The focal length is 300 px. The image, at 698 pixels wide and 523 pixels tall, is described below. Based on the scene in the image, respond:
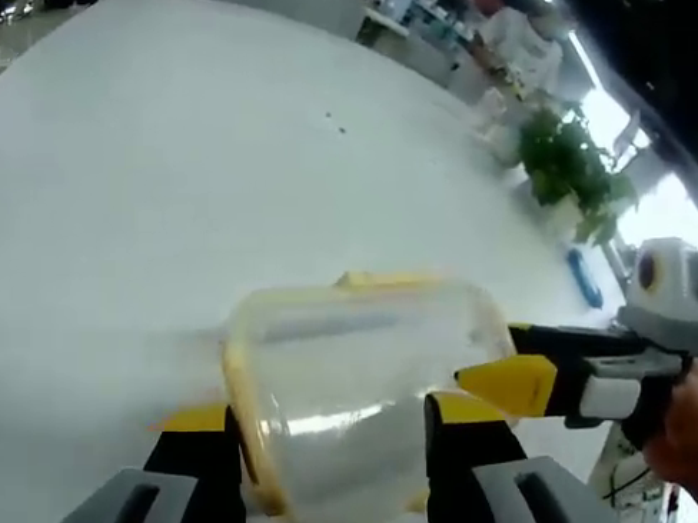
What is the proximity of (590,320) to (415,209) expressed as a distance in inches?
22.95

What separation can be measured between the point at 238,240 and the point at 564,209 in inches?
26.73

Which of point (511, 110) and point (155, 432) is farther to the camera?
point (511, 110)

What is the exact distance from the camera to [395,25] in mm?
2289

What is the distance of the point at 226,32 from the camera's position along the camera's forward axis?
412 millimetres

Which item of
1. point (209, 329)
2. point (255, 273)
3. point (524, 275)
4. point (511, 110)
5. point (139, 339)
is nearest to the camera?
point (139, 339)

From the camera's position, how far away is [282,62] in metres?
0.420

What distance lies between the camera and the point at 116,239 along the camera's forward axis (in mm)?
156

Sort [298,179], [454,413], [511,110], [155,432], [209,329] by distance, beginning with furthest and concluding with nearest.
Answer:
1. [511,110]
2. [298,179]
3. [209,329]
4. [155,432]
5. [454,413]

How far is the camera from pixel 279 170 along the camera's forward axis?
267mm

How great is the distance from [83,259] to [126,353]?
6.9 cm

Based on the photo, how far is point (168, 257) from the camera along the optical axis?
6.74 inches

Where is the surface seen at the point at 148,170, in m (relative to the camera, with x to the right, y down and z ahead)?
(-0.158, -0.072, 0.193)

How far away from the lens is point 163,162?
0.673 ft

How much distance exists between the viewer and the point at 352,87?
48.7cm

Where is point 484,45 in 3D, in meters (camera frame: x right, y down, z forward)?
(0.662, -1.028, 1.067)

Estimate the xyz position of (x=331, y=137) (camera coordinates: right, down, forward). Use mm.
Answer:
(-20, -149, 344)

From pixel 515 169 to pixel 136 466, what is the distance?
1.071 m

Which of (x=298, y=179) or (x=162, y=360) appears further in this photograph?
(x=298, y=179)

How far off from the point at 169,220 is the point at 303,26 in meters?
0.786

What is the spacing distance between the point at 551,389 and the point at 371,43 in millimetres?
3618

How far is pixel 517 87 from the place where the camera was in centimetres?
102.3
